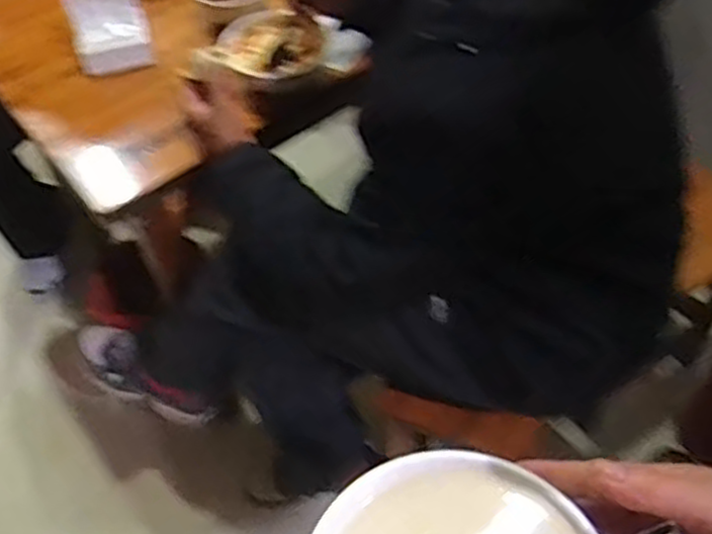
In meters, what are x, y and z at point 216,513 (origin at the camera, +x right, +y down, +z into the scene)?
(-0.282, 0.499, 1.554)

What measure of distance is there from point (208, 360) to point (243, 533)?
0.371 meters

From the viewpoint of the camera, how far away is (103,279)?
147.3cm

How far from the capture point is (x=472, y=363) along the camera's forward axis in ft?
3.057

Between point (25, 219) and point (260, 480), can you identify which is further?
point (25, 219)

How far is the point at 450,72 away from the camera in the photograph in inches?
31.46

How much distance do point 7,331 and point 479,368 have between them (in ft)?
4.161

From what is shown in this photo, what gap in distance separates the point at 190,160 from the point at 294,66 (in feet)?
0.644

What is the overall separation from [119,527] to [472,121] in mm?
1077

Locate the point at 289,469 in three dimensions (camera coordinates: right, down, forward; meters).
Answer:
(-0.119, 0.363, 1.379)

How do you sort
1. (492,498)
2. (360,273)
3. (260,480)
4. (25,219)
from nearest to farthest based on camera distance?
(492,498) < (360,273) < (260,480) < (25,219)

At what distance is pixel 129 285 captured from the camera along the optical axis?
1.437 meters

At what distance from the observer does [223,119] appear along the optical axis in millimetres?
1008

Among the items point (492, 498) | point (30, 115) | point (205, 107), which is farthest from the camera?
point (30, 115)

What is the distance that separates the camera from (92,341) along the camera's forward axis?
1445 mm

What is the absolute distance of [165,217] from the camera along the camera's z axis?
3.699ft

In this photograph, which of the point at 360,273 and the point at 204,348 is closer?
the point at 360,273

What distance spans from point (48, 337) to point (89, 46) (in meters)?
0.824

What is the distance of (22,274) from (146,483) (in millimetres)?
665

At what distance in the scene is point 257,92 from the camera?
1.093 m

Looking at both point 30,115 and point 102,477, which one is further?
point 102,477

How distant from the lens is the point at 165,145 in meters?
1.077

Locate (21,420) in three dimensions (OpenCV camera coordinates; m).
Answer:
(-0.693, 0.317, 1.586)
